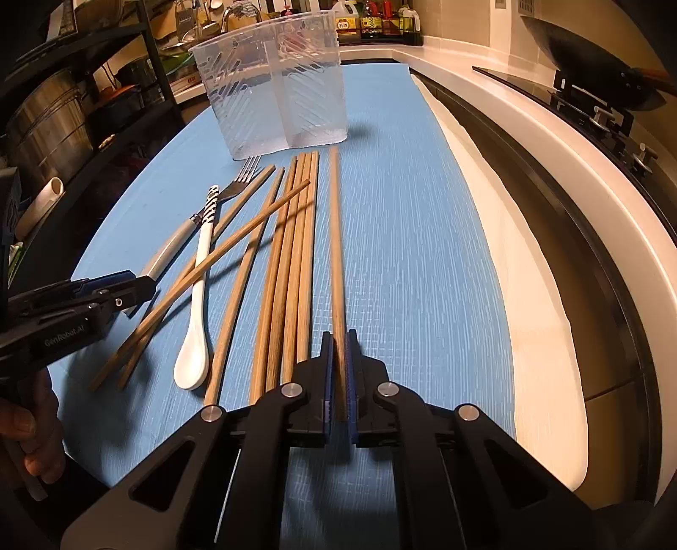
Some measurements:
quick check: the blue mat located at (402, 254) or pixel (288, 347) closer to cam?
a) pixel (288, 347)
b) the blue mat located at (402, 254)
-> a
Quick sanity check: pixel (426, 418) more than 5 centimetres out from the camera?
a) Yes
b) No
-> a
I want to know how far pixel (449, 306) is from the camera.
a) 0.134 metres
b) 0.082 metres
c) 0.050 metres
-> a
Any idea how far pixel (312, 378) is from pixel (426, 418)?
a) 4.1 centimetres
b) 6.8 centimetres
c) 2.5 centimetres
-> a
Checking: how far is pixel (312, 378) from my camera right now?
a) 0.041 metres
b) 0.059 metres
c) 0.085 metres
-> c
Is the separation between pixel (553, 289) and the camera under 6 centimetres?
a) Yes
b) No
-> b
